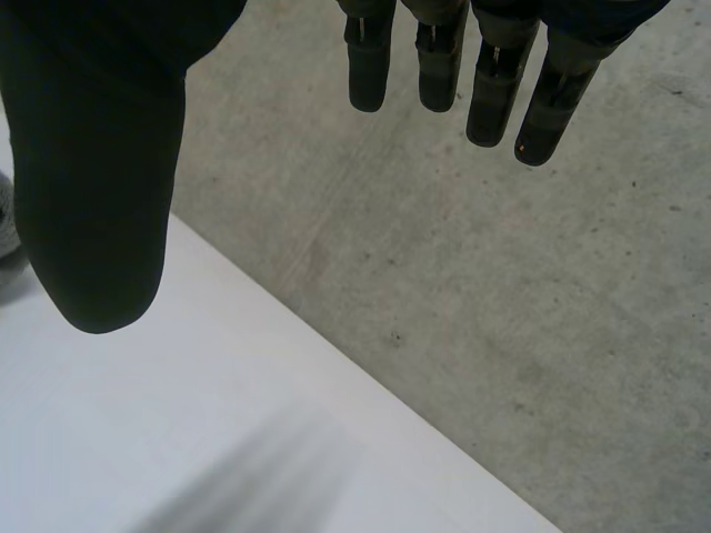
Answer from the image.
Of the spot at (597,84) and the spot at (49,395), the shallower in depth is the spot at (49,395).
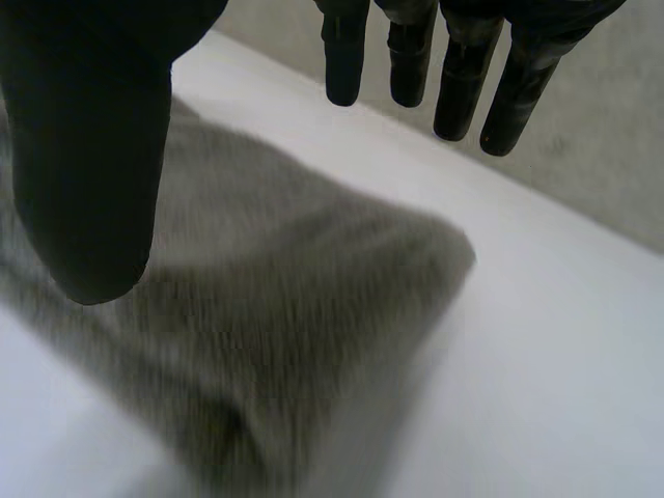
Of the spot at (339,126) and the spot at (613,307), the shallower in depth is the spot at (613,307).
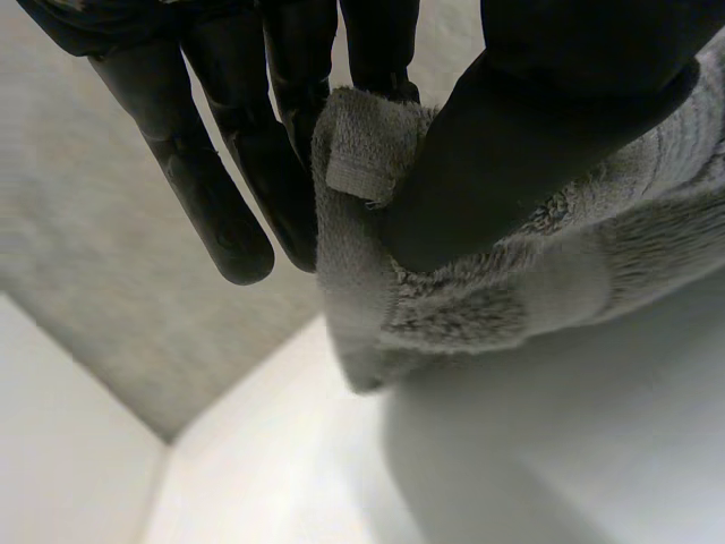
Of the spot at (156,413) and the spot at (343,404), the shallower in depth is the spot at (343,404).
